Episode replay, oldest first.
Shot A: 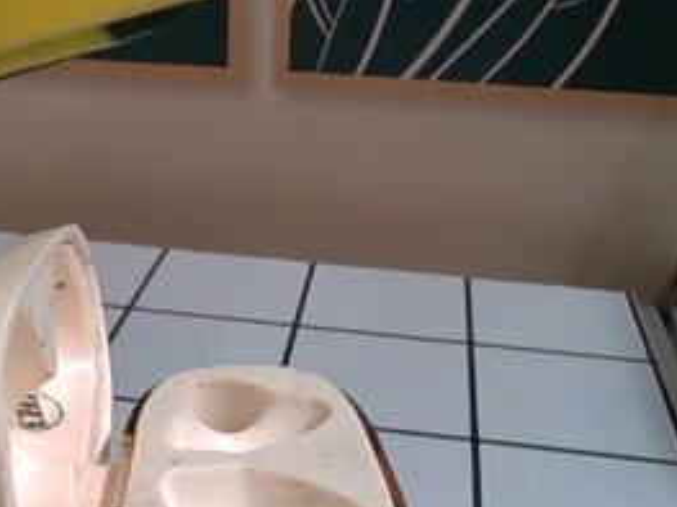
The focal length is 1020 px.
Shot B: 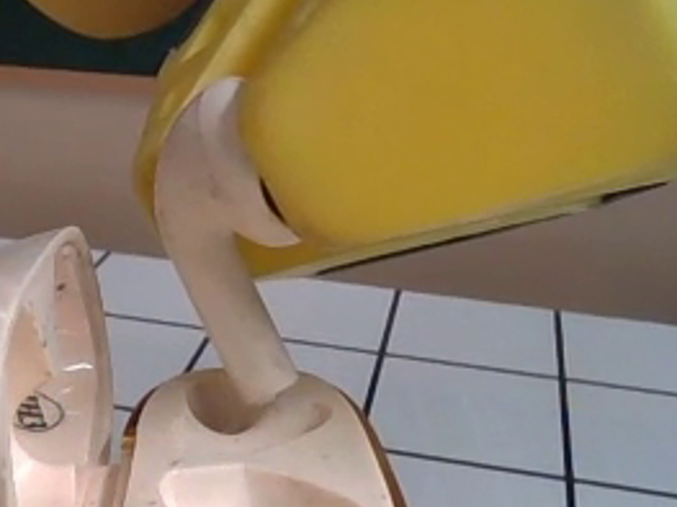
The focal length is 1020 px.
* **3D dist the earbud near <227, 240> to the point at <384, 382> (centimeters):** 47.2
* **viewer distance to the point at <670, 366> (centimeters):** 60.0
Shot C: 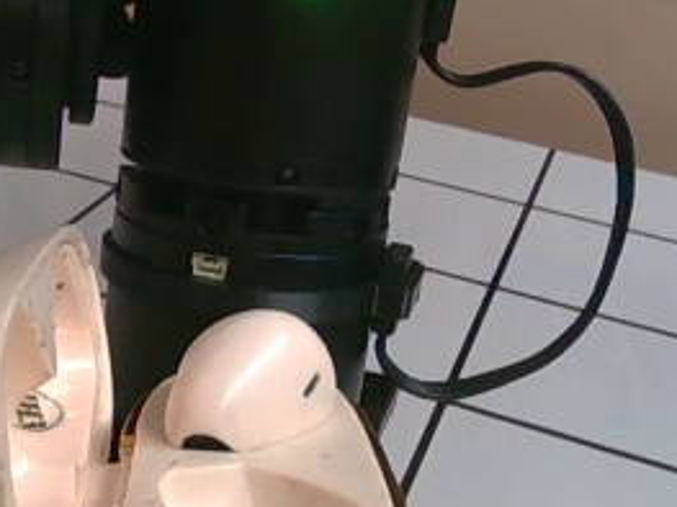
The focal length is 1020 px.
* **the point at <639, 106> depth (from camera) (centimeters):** 69.5
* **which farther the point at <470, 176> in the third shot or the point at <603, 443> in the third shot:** point at <470, 176> in the third shot
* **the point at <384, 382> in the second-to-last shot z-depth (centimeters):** 55.7
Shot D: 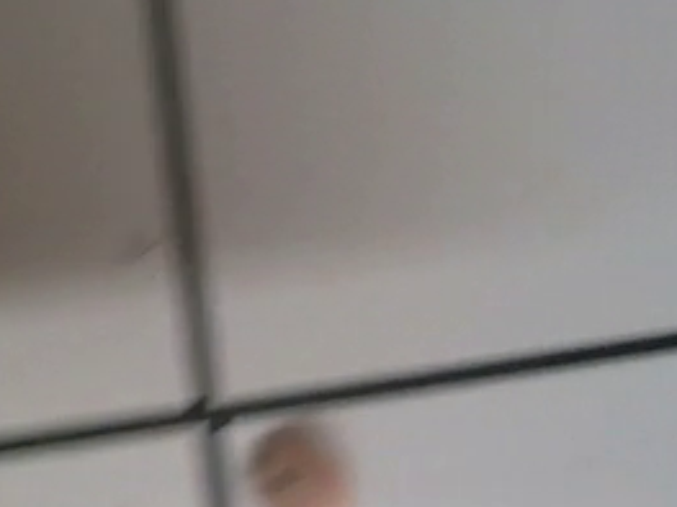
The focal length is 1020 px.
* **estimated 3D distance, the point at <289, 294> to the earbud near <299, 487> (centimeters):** 3.3
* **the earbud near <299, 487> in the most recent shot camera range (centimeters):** 17.4
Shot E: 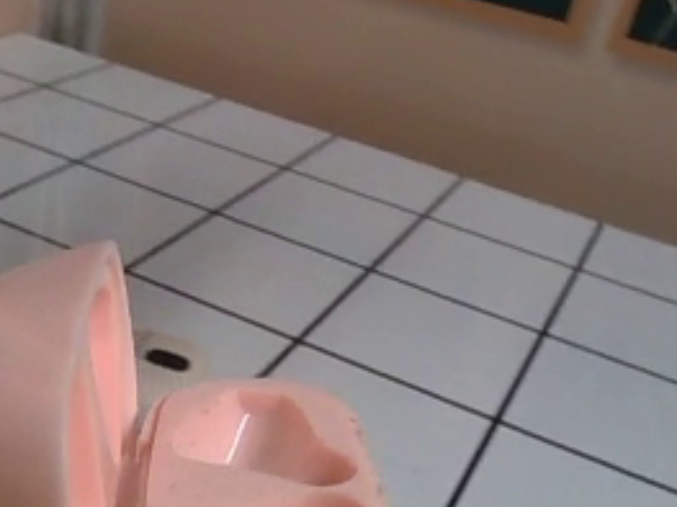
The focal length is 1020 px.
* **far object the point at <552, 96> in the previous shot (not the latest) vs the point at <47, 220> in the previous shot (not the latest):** point at <552, 96> in the previous shot (not the latest)
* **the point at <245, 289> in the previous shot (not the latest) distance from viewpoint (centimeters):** 17.1
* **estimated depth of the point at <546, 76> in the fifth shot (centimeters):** 76.9
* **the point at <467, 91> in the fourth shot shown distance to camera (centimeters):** 18.1
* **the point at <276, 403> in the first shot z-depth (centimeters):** 9.8
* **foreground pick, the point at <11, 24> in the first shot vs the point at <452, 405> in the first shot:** point at <11, 24> in the first shot
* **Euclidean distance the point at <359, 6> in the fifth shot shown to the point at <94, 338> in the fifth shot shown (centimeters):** 75.5
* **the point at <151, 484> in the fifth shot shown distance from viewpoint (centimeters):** 8.0
